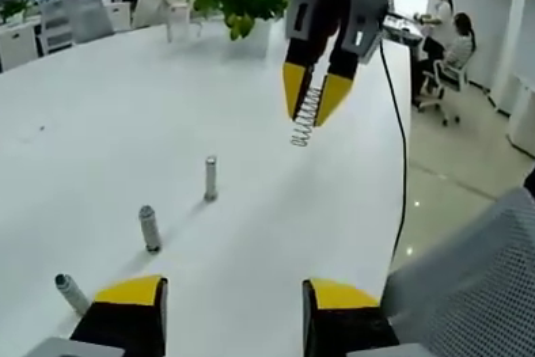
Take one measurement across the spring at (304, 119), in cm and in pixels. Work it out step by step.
Real span ≈ 5.4 cm
Opposite edges: (298, 146), (313, 88)
Span in pixels = √((313 - 298)² + (146 - 88)²) = 60 px
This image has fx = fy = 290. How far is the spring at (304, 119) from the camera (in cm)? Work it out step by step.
Distance = focal length × real span / span in pixels = 290 × 5.4 / 60 = 26.1 cm
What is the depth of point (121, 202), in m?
0.324
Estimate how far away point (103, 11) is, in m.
2.184
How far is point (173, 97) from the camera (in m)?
0.584
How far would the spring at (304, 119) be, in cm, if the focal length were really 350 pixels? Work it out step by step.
Distance = focal length × real span / span in pixels = 350 × 5.4 / 60 = 31.5 cm
